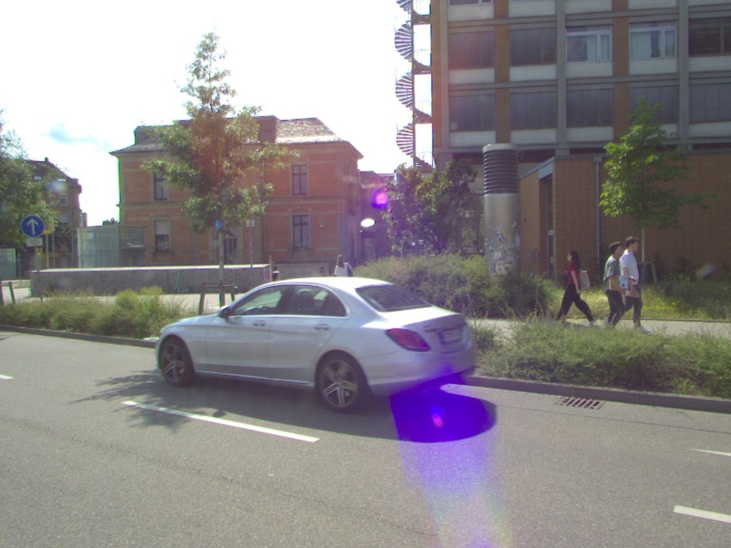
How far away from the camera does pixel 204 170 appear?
11.8m

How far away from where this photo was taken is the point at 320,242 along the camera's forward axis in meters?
46.7

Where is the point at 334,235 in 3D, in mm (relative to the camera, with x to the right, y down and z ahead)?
(-2529, -3106, 46433)

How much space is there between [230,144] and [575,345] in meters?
7.92

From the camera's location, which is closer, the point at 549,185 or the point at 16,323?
the point at 16,323

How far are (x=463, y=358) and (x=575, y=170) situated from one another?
16.7 meters

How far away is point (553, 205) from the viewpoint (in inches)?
904

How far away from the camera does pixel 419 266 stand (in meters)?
16.1

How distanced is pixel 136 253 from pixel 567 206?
1254 inches

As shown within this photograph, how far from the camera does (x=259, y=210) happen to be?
11.9 metres

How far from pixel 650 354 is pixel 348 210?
41509 mm

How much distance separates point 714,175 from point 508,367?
1661 centimetres

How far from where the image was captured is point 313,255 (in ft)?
153

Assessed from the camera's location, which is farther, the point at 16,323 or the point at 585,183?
the point at 585,183

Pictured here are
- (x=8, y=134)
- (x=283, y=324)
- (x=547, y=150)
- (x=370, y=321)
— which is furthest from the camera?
(x=547, y=150)

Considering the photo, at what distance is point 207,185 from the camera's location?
1156cm

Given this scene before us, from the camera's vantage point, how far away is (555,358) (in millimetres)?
7156

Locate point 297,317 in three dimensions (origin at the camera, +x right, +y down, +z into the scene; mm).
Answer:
(-783, 490, 6563)

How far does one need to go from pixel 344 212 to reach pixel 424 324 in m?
40.9

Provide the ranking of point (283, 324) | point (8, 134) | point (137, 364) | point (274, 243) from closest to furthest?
point (283, 324) < point (137, 364) < point (8, 134) < point (274, 243)

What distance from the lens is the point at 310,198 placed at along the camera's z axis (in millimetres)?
46598

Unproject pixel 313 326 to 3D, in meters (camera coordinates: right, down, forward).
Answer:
(-0.58, 0.58, 6.35)

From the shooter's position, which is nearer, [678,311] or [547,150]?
[678,311]
